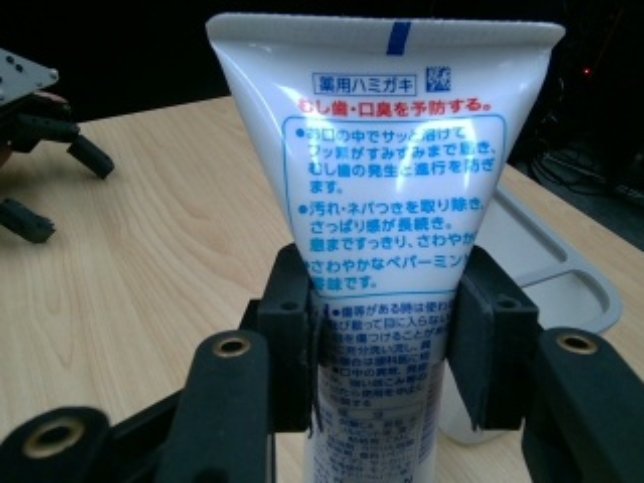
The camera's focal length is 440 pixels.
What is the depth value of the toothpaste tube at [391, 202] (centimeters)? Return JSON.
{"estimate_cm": 7.8}

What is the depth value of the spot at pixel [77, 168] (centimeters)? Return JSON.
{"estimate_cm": 44.1}

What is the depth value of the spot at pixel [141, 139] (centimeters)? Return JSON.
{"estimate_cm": 48.7}

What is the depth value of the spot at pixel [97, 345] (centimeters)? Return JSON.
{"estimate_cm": 29.8}

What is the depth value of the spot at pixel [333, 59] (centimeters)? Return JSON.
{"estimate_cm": 7.4}

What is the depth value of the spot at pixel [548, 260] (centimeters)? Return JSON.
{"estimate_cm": 24.2}

